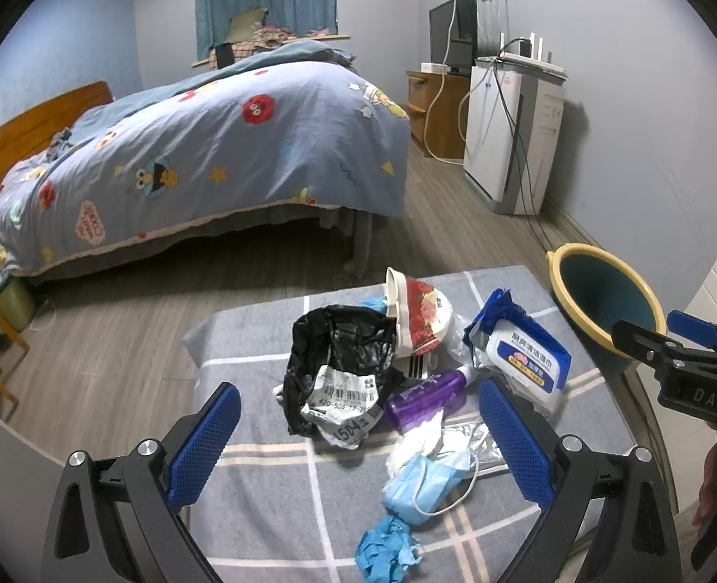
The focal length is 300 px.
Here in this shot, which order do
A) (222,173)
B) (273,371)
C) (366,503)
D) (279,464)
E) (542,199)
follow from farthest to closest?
(542,199) > (222,173) > (273,371) > (279,464) > (366,503)

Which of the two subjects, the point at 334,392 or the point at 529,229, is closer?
the point at 334,392

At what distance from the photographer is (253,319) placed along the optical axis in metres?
0.40

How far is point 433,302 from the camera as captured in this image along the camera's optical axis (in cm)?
33.6

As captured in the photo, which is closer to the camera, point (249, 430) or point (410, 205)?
point (249, 430)

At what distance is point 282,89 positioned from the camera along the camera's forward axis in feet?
1.81

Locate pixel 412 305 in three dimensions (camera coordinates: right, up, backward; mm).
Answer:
(59, -15, -318)

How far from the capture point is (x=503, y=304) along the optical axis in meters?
0.28

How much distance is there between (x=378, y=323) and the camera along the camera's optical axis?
0.30m

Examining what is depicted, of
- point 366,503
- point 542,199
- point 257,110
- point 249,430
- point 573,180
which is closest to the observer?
point 366,503

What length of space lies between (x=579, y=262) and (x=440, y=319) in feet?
1.23

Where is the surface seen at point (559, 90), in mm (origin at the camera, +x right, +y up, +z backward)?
(705, 719, -684)

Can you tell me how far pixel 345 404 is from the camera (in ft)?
0.87

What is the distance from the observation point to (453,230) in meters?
0.97

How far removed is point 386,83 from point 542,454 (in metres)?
3.34

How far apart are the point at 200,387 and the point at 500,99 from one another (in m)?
1.18

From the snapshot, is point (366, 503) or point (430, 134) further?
point (430, 134)

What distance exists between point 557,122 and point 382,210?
0.80 metres

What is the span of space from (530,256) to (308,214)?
0.71 meters

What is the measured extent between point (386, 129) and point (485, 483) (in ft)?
2.20

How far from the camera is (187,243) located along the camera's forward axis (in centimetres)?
97.6

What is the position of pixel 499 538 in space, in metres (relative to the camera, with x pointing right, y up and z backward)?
(0.134, -0.233, -0.183)

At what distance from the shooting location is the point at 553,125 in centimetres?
78.4
